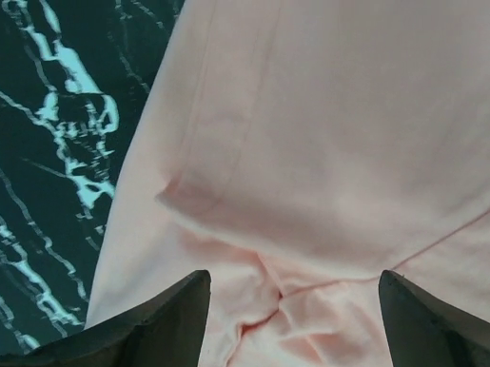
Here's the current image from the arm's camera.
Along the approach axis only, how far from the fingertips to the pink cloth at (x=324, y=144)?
7.2 centimeters from the fingertips.
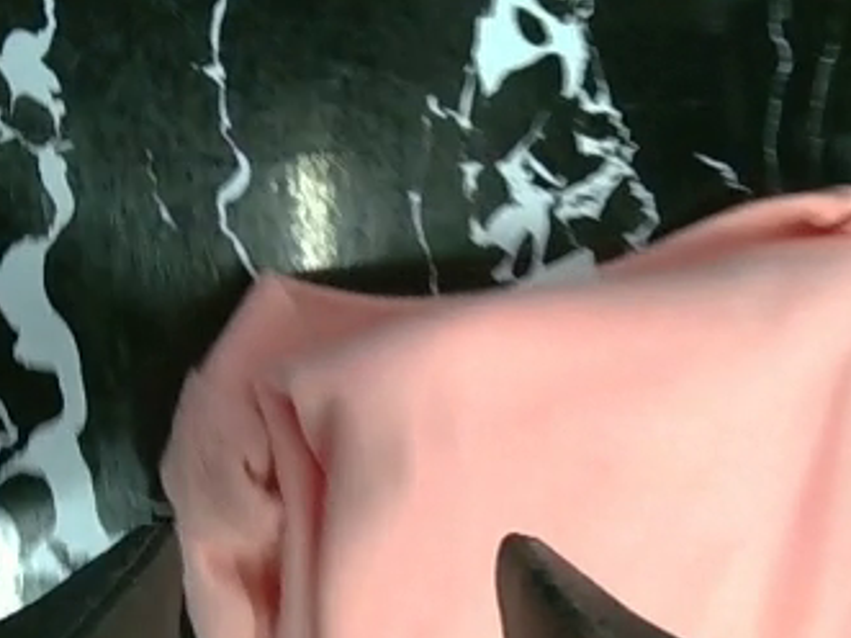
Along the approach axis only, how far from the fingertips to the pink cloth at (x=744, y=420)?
6.3 centimeters from the fingertips.
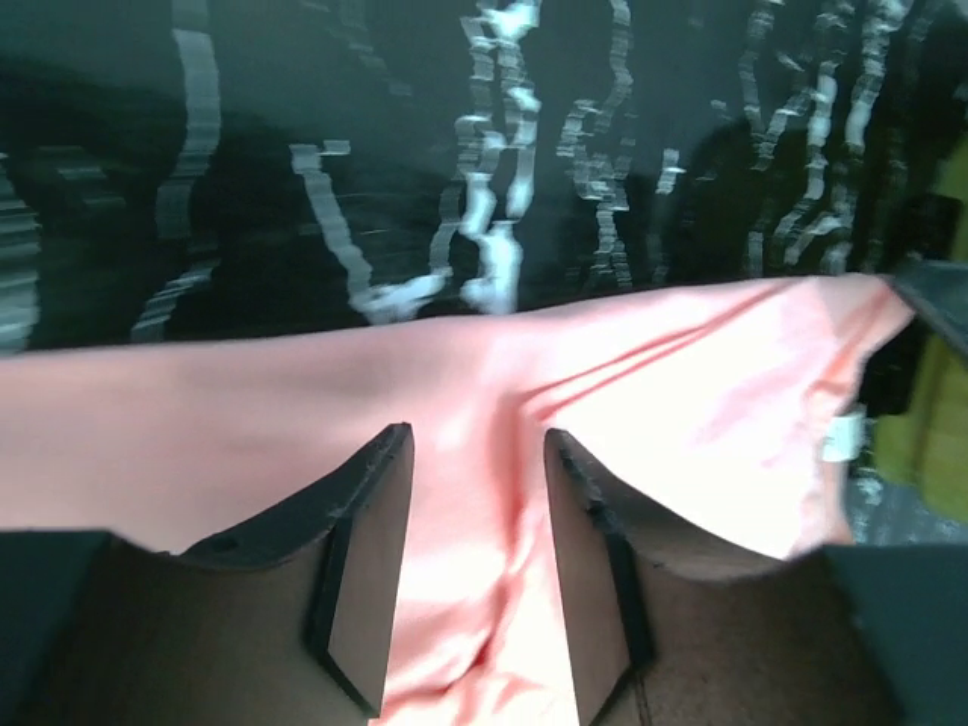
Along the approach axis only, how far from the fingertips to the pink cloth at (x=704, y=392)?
6.5 centimeters from the fingertips.
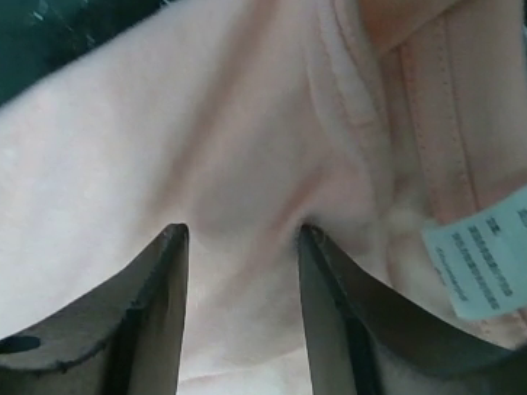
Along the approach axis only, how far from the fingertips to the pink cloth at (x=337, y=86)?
1.6 centimeters from the fingertips.
